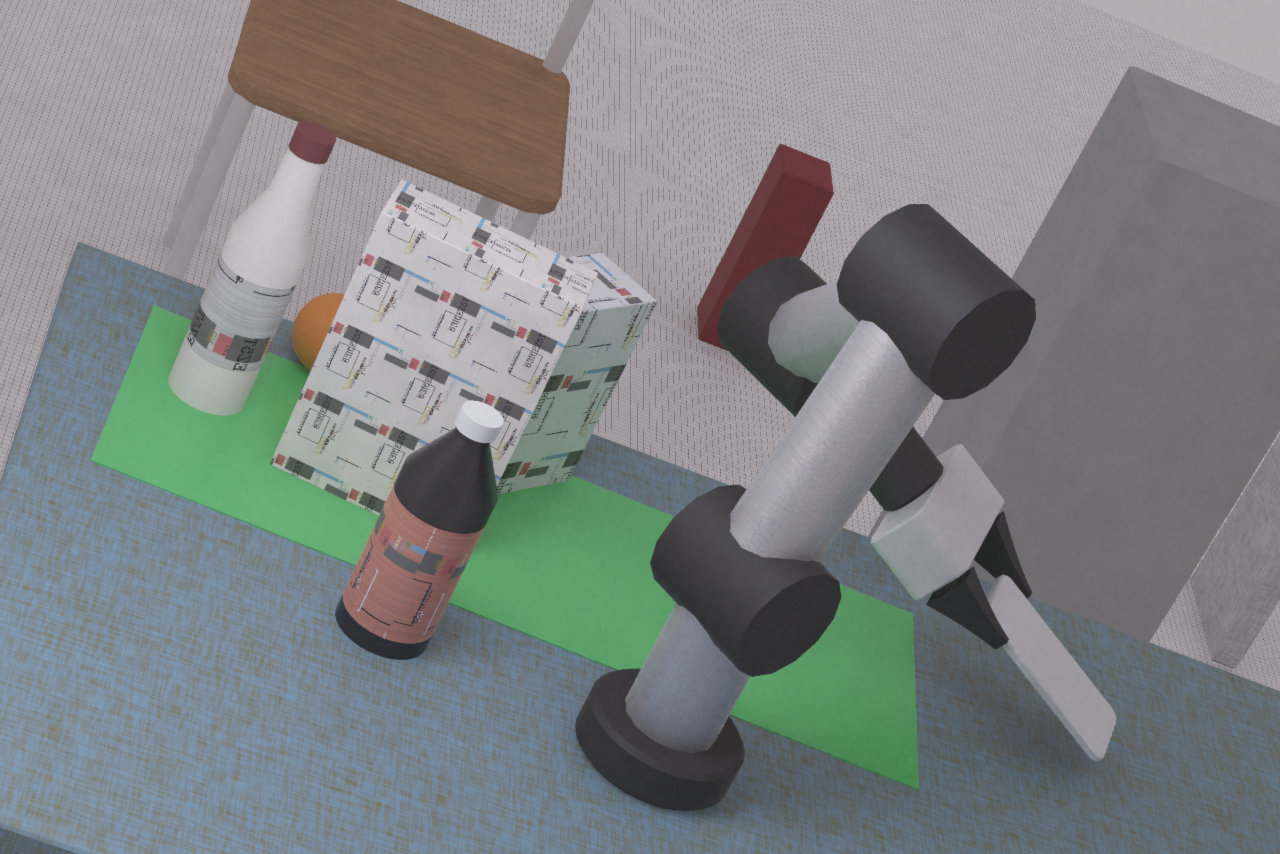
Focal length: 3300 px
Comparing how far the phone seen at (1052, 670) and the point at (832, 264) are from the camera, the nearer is the phone seen at (1052, 670).
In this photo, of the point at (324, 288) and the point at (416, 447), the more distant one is the point at (324, 288).
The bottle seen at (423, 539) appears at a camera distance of 2.23m.
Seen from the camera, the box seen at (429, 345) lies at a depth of 2.35m.
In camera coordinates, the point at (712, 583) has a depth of 2.20m.
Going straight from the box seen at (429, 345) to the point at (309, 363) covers 0.21m.
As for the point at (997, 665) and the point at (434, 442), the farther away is the point at (997, 665).
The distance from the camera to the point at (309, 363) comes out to 2.53m.
